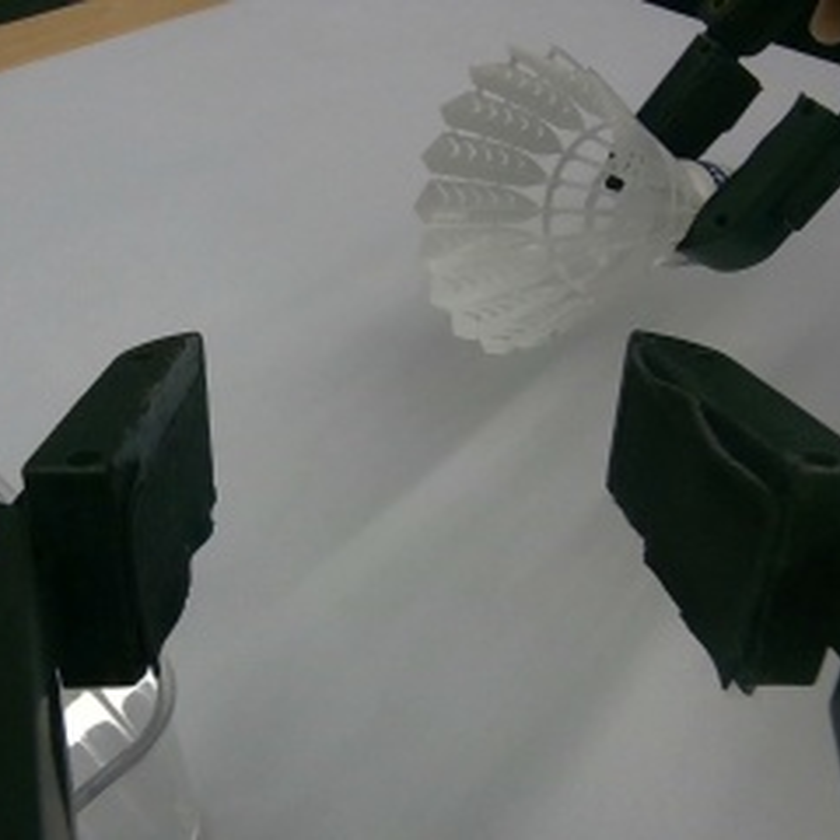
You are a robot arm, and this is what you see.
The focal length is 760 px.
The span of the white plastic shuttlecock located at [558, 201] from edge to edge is 5.4 centimetres.
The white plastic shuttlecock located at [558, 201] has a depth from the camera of 17.9 centimetres.
